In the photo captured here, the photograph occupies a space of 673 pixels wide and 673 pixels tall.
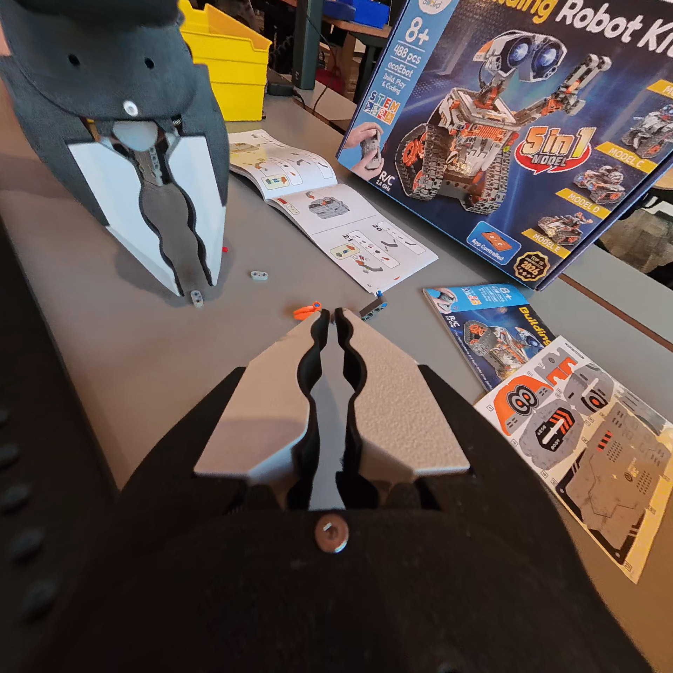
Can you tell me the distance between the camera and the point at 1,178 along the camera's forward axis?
0.27 meters

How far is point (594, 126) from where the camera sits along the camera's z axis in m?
0.26

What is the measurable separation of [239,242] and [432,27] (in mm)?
321

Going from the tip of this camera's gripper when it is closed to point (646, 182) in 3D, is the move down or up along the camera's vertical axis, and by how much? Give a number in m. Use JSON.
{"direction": "up", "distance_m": 0.122}

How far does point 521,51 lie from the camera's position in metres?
0.28

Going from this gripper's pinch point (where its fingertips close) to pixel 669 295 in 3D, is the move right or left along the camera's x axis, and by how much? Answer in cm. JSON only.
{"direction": "right", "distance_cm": 49.3}

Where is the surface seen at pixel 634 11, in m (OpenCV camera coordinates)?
(0.245, -0.268, 0.232)

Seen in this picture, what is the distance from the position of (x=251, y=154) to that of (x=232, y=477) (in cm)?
44.8

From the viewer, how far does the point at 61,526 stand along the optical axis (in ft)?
0.40

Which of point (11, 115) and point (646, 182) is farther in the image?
point (11, 115)

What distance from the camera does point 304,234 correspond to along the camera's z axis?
0.32 metres

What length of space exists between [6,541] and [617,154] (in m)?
0.48

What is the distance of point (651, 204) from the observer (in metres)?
2.80

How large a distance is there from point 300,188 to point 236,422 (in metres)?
0.37

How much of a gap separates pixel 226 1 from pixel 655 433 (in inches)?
156.65

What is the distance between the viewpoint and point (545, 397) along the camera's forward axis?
0.25 m

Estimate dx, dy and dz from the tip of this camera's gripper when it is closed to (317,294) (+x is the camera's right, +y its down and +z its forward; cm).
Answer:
(-1.7, -2.7, 11.5)

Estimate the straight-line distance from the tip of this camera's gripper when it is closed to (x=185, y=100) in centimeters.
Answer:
14.1

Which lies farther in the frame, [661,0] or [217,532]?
[661,0]

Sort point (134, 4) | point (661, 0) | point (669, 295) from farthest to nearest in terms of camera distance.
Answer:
point (669, 295) → point (661, 0) → point (134, 4)

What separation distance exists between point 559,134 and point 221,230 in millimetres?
326

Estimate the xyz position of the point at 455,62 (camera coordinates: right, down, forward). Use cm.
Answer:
(12.9, -29.7, 30.6)

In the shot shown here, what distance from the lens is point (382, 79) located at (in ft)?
1.15

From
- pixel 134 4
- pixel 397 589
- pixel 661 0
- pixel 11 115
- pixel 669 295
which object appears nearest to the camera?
pixel 397 589

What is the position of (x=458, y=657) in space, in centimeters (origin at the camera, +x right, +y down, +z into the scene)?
(1.6, 4.3, 3.8)

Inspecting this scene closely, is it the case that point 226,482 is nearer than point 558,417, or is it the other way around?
point 226,482

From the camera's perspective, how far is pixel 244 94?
0.45 metres
